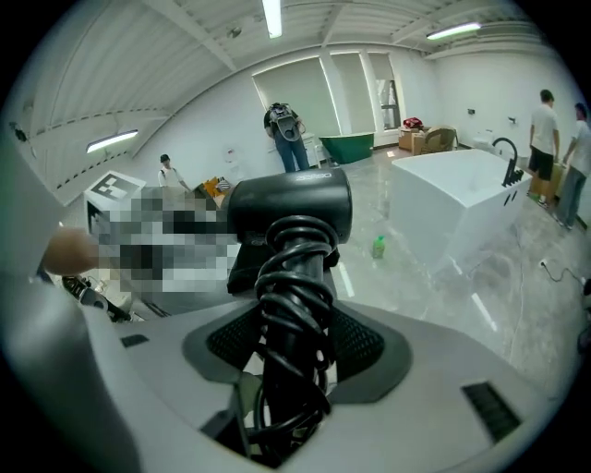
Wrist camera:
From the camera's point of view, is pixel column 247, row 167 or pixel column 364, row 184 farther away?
pixel column 247, row 167

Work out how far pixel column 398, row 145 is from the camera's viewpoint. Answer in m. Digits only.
3.0

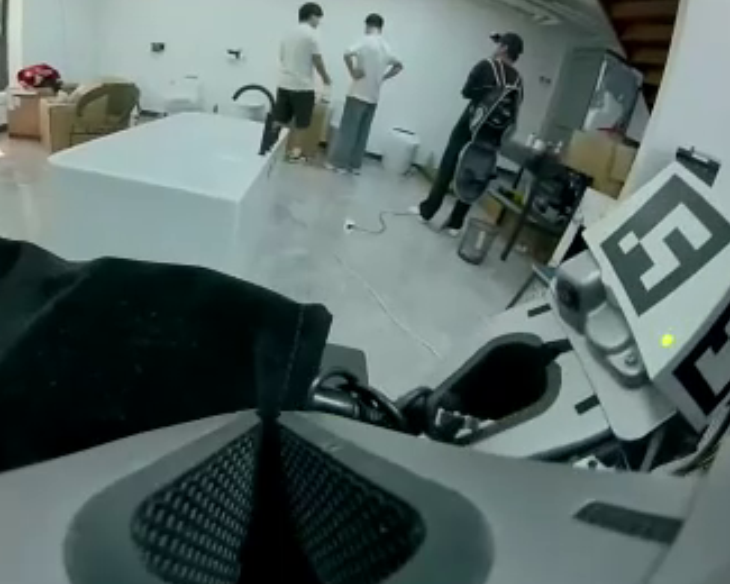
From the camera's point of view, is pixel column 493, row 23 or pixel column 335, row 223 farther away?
pixel column 493, row 23

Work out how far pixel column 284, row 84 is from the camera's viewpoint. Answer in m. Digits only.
3.0

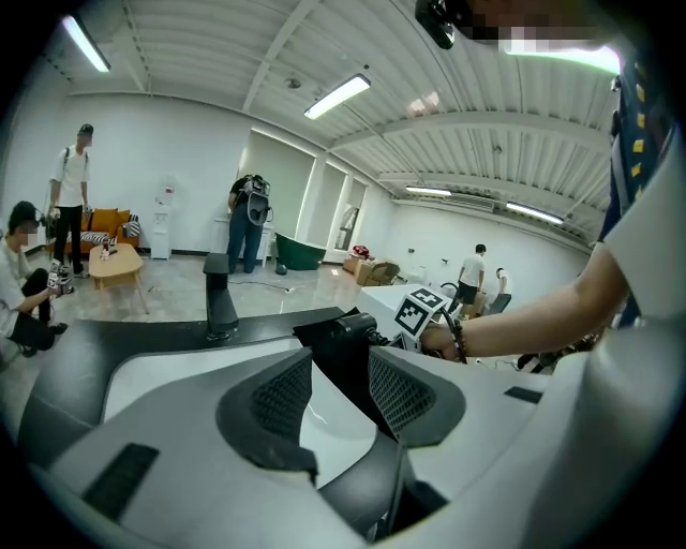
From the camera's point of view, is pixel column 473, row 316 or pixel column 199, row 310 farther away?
pixel column 473, row 316

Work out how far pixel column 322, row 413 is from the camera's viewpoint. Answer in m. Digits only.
0.2

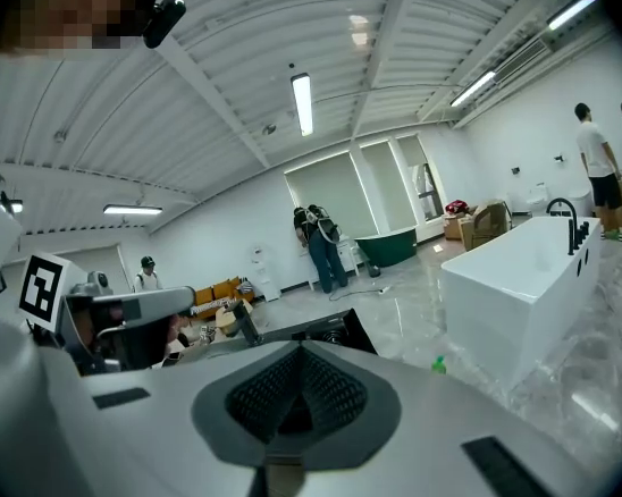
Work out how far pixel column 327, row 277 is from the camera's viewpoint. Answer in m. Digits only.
2.9

